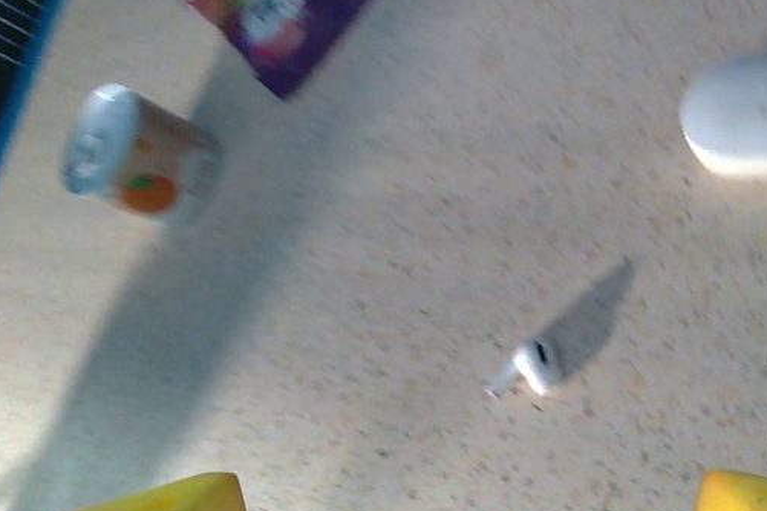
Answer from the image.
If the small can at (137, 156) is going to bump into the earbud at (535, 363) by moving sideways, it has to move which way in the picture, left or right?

right

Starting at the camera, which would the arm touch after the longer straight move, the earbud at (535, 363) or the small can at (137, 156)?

the small can

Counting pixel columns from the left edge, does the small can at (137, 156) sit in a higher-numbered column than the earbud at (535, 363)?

no

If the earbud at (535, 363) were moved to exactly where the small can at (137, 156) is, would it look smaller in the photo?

yes

